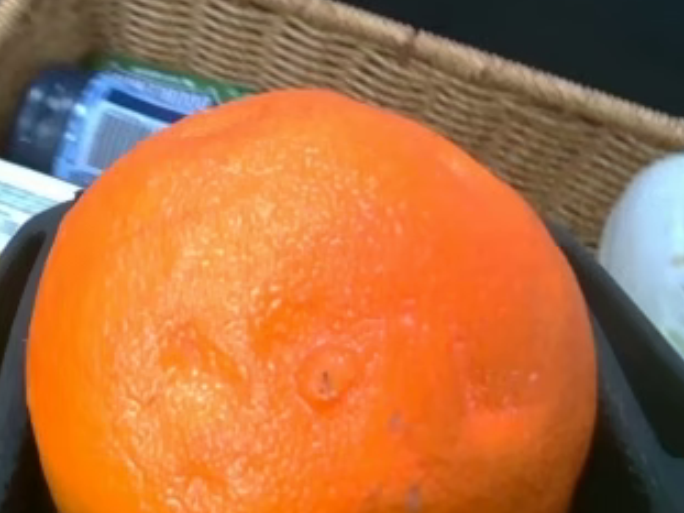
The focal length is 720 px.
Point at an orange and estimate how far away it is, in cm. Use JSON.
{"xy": [313, 340], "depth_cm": 7.0}
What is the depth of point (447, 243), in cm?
7.5
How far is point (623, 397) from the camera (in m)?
0.087
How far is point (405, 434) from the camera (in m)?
0.068
